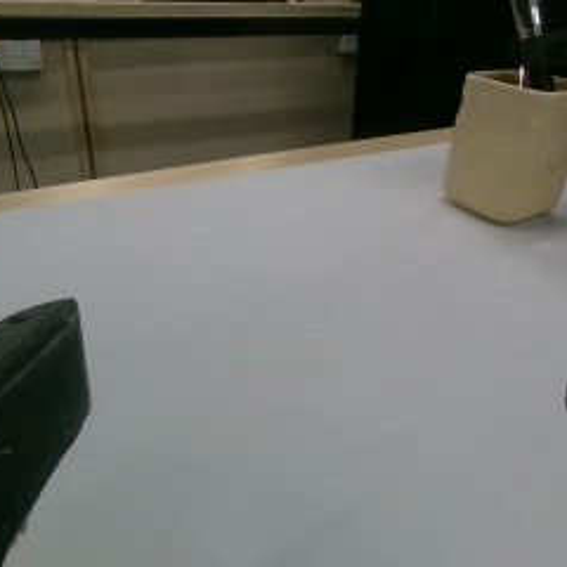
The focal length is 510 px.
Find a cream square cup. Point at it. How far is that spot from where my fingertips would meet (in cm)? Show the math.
Where the fingertips would meet: pixel (320, 318), depth ≈ 11.4 cm
Cream square cup: pixel (520, 124), depth ≈ 38.5 cm
Forward = object depth − fingertip depth = 38.5 − 11.4 = 27.1 cm
Right of the fingertips ≈ 17.4 cm
Down from the fingertips ≈ -12.8 cm
Distance = √(forward² + right² + down²) = √(27.1² + 17.4² + (-12.8)²) = 34.7 cm
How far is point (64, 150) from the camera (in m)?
1.444
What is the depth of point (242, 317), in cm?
30.3
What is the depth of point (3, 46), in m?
1.230
